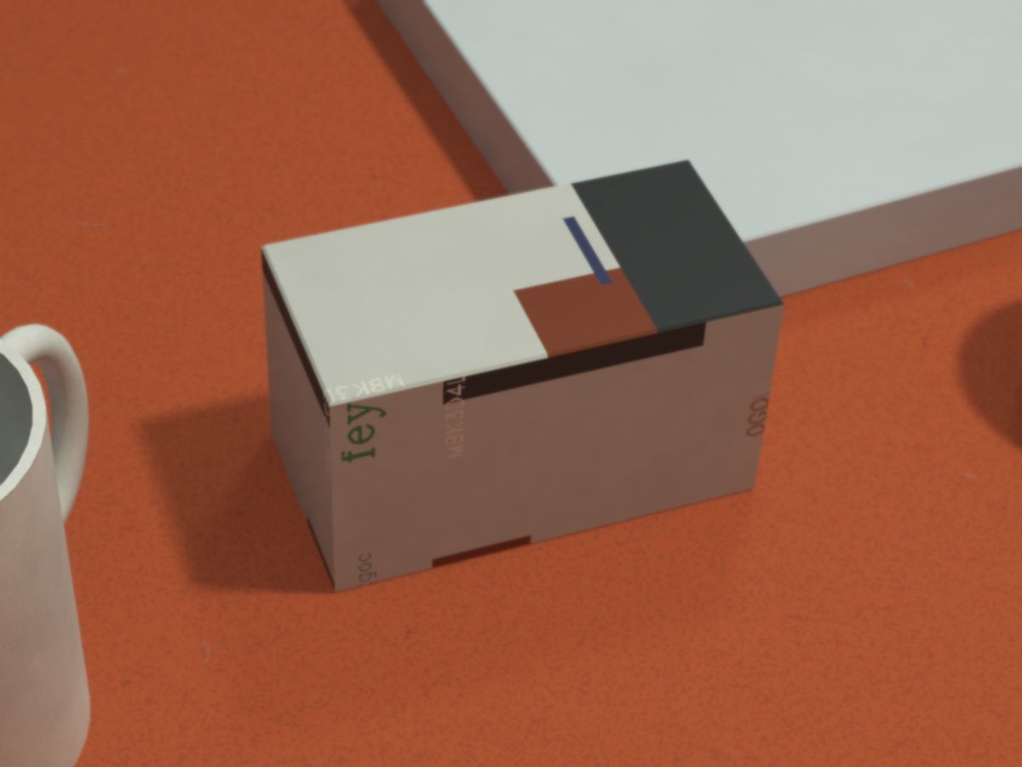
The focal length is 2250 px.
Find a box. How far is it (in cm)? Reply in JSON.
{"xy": [516, 369], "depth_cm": 61.0}
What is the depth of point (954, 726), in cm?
62.1
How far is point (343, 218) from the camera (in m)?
0.767
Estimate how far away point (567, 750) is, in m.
0.610
